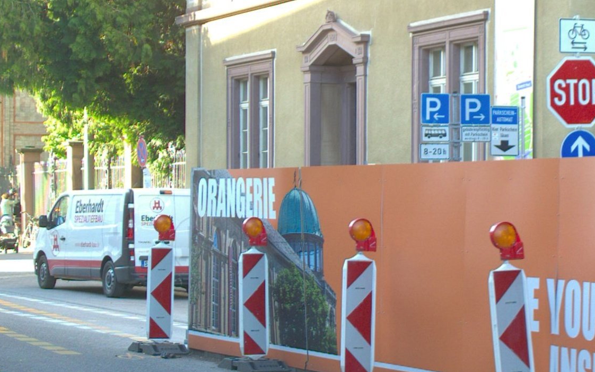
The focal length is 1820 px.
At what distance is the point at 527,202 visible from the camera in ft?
46.2

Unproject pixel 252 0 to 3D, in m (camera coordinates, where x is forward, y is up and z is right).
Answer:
(38.54, 3.91, -0.94)

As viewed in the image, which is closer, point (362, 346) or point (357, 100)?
point (362, 346)

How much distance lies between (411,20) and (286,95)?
568 centimetres

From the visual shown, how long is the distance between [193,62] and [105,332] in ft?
70.1

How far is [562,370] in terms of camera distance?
1354cm

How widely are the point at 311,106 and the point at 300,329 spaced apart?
18.4 meters

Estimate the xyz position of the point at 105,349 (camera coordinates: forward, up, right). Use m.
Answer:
(19.98, -1.79, -2.12)

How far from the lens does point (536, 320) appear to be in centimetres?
1362

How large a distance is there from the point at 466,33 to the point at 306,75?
661 cm

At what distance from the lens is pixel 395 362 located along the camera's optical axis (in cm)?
1611

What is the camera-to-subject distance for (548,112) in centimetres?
2786

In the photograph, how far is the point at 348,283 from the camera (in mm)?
16854

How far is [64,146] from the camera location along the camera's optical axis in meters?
55.7

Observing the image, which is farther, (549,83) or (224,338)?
(549,83)

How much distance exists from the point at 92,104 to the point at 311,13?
891 cm

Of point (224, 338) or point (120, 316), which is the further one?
point (120, 316)

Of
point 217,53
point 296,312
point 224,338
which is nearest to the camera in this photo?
point 296,312

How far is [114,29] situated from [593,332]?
3025 centimetres

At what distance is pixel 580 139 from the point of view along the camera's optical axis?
2297cm

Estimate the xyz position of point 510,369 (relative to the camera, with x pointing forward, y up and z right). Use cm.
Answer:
(1316, -132, 154)

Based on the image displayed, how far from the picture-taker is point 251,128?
39.4 metres

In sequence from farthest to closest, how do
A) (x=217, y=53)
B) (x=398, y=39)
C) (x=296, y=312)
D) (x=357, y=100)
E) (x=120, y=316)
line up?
1. (x=217, y=53)
2. (x=357, y=100)
3. (x=398, y=39)
4. (x=120, y=316)
5. (x=296, y=312)
